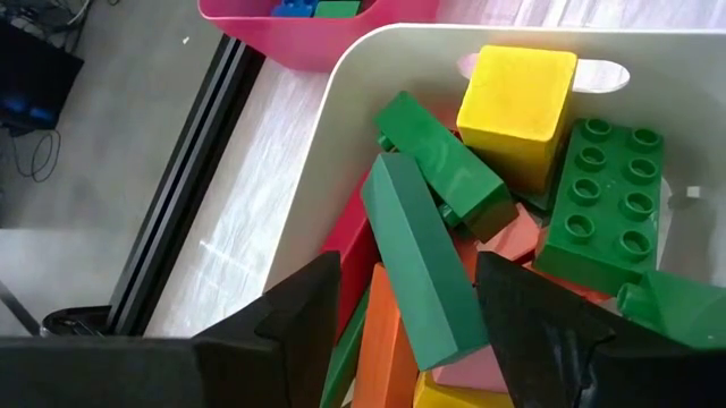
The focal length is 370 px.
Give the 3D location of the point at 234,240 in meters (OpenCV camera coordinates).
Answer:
(-0.093, 0.024, 0.258)

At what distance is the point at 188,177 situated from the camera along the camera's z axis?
0.883 feet

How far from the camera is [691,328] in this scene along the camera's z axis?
88 mm

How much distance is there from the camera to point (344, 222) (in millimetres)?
160

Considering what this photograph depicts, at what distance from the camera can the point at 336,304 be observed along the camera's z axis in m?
0.095

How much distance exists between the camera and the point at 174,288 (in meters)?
0.274

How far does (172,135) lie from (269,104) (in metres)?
1.620

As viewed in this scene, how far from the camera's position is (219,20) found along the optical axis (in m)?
0.205

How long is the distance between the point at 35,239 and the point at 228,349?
2638mm

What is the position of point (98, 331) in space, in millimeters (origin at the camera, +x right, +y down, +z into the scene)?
(-201, 93, 272)

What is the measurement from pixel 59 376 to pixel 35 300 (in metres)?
2.515

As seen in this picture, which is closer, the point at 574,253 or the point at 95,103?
the point at 574,253

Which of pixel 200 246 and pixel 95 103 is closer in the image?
pixel 200 246

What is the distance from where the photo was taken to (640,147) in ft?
0.434

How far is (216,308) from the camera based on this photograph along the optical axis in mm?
253

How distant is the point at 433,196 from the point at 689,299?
79 millimetres

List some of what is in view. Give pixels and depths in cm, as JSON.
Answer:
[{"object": "long green bar", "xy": [420, 266], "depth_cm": 11.6}]

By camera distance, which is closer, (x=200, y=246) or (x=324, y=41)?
(x=324, y=41)
